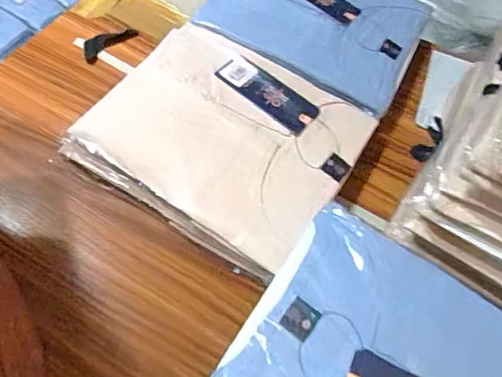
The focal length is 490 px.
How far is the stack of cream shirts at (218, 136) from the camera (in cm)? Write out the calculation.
Endpoints: (125, 75), (325, 205)
Physical size ≈ 25.5 cm
Apparent size = √((325 - 125)² + (205 - 75)²) = 239 px
Depth = focal length × physical size / apparent size = 490 × 25.5 / 239 = 52.3 cm
